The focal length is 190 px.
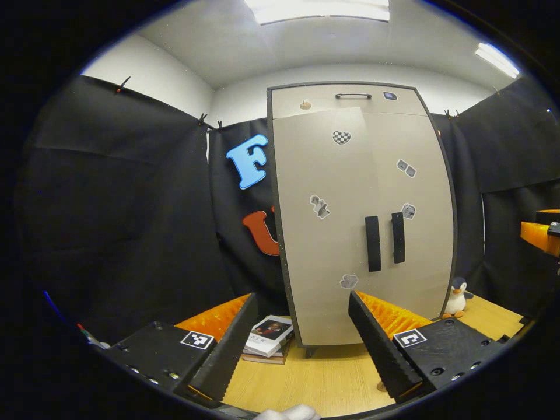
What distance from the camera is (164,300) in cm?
64.9

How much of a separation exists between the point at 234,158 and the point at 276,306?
1.105 metres

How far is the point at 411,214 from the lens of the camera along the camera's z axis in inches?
15.61

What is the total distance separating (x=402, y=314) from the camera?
85mm

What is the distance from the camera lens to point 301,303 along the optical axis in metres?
0.457

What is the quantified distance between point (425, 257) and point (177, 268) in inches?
39.15

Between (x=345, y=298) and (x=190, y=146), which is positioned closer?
(x=345, y=298)

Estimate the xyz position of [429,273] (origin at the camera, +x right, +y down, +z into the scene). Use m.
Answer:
(0.405, 0.202, 0.373)

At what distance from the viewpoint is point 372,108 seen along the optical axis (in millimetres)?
418

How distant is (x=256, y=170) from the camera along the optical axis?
107.6cm

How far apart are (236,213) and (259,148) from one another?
0.456 m

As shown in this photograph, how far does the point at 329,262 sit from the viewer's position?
0.441 meters

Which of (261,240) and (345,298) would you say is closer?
(345,298)

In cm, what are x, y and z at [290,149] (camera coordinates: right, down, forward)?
(2.4, -17.8, 46.4)

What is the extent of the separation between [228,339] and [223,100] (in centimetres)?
211.1

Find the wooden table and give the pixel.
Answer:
[326,380]

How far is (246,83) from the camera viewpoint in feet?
5.059

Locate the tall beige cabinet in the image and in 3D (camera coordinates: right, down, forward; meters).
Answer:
(361, 192), at (0.197, -0.049, 0.427)
